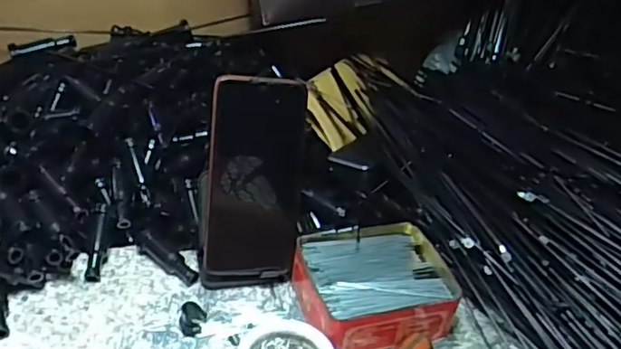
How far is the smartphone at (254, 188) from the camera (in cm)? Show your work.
Edge pixels: (261, 76), (245, 275)
Physical span across the line of sight ≈ 16.8 cm
Span in the image = √((261 - 245)² + (275 - 76)²) = 200 px
Focal length ≈ 600 px
Distance = focal length · physical span / span in the image = 600 · 16.8 / 200 = 50.4 cm
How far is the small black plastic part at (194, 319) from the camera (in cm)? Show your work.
Edge pixels: (192, 301), (192, 337)
Physical span across the line of sight ≈ 2.9 cm
Span in the image = 337 - 301 = 36 px
Distance = focal length · physical span / span in the image = 600 · 2.9 / 36 = 48.3 cm
